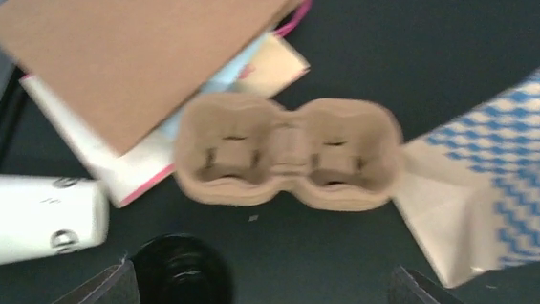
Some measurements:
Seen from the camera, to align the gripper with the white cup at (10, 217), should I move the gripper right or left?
Left

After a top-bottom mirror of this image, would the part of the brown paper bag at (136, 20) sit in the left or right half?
Left

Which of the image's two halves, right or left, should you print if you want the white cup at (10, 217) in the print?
Left

